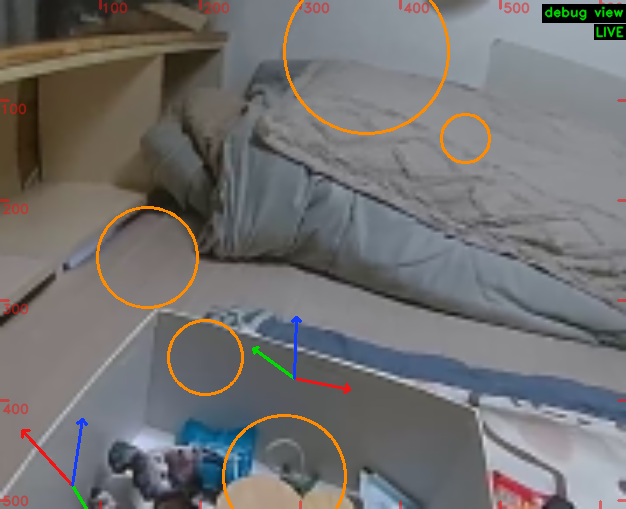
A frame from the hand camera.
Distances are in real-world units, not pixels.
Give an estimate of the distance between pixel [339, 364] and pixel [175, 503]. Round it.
roughly 0.16 m
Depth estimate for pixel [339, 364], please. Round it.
That's 0.42 m.
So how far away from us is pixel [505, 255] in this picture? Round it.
Estimated at 0.85 m.
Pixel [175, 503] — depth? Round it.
About 0.34 m.
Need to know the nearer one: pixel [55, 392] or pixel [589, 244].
It looks like pixel [55, 392] is nearer.
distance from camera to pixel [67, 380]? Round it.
Somewhere near 0.52 m.
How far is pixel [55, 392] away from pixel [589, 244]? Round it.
Around 0.78 m.
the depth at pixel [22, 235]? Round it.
About 0.77 m from the camera.
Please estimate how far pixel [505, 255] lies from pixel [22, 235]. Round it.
Just about 0.71 m.
